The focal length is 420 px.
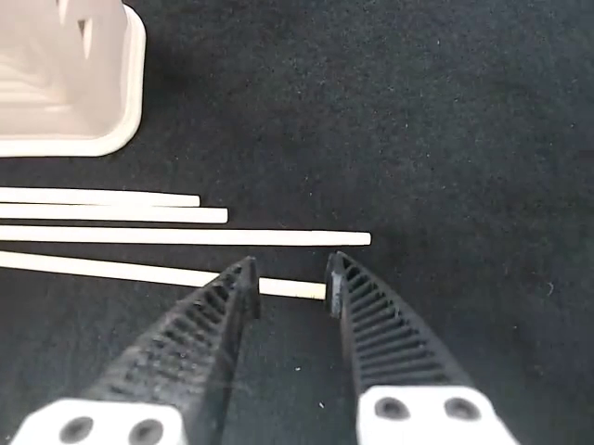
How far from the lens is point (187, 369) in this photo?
88 millimetres

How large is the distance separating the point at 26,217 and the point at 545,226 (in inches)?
8.12

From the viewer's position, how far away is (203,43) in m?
0.19

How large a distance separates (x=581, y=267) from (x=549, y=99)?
72 millimetres

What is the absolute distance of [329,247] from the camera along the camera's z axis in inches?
6.53

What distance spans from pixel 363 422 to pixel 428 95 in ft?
0.48

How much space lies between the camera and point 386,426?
7.4 cm

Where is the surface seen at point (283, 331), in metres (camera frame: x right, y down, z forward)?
(-0.003, 0.043, 0.159)

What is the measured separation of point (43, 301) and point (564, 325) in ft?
0.65

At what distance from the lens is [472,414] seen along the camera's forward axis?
77 mm

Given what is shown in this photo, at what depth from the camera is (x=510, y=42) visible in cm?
18.7

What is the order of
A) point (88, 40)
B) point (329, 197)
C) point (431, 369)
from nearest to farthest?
point (431, 369) < point (88, 40) < point (329, 197)

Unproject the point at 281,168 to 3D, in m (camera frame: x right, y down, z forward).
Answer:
(-0.004, -0.020, 0.174)

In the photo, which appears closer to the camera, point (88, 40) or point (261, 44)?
point (88, 40)

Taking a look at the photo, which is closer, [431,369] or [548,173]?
[431,369]

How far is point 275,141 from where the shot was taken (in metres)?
0.18

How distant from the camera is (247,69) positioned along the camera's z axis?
18.4 cm

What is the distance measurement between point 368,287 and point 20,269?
0.447 feet

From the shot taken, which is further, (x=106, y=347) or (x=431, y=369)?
(x=106, y=347)

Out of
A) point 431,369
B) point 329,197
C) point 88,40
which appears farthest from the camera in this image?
point 329,197

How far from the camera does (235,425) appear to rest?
0.15m

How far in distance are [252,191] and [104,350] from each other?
8.2 centimetres

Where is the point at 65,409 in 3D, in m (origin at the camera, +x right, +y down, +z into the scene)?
(-0.040, 0.034, 0.075)
